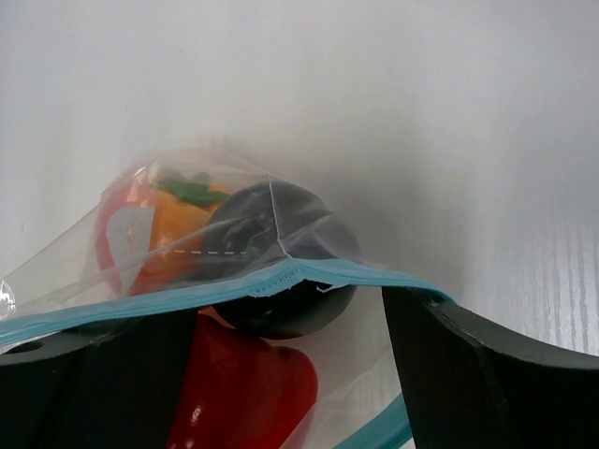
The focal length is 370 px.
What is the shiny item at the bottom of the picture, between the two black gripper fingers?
A red pepper
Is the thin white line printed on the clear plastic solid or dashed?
Dashed
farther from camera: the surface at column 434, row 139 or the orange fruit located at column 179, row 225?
the surface at column 434, row 139
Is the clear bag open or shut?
The bag is open.
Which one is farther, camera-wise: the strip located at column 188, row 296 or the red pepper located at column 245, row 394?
the red pepper
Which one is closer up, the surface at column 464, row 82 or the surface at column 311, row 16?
the surface at column 464, row 82
